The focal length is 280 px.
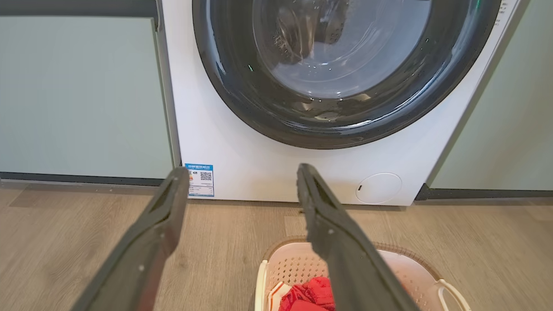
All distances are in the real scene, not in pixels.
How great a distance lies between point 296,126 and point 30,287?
25.18 inches

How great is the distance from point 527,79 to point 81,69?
0.899 metres

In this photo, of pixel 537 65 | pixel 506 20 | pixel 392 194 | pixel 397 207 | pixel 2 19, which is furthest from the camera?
pixel 397 207

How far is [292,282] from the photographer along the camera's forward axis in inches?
21.89

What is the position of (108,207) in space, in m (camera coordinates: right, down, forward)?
(-0.446, 0.140, 0.695)

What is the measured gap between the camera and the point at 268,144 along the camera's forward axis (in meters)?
0.611

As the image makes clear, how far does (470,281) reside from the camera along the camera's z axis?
652 millimetres

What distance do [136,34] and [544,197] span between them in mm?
1139

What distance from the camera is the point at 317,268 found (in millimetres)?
543

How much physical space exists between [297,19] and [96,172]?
594mm

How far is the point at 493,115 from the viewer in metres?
0.633

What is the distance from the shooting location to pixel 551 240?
77.1 centimetres

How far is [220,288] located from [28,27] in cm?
61.4

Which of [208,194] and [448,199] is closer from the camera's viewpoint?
[208,194]

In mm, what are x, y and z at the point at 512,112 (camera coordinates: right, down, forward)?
(520, -96, 631)

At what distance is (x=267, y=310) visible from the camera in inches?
18.39

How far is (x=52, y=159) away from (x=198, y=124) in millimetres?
393

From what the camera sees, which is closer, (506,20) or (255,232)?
(506,20)

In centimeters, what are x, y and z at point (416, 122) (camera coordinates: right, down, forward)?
(29.5, -7.0, 60.4)

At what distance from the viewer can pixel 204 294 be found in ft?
1.811

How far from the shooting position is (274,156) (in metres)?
0.635

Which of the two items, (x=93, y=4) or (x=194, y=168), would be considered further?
(x=194, y=168)

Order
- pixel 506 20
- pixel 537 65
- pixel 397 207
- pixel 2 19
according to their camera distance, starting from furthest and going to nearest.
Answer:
pixel 397 207
pixel 537 65
pixel 506 20
pixel 2 19
